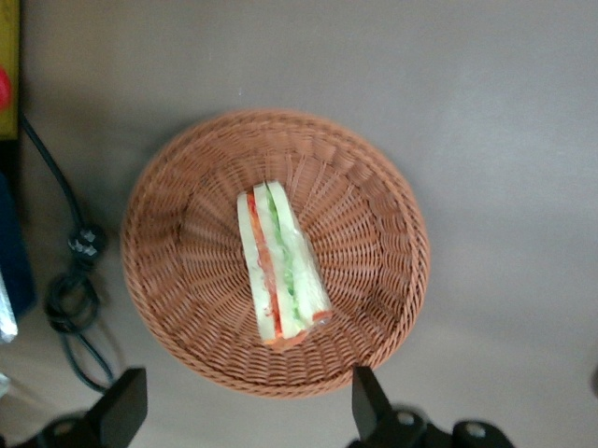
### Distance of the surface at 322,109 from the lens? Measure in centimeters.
It's 35.4 centimeters away.

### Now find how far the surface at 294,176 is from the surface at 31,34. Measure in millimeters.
approx 290 millimeters

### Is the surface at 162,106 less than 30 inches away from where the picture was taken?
Yes.

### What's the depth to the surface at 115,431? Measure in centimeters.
The surface at 115,431 sits about 11.7 centimeters away.

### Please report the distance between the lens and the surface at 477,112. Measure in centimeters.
I'd estimate 34.5 centimeters.

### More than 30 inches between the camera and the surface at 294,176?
No.

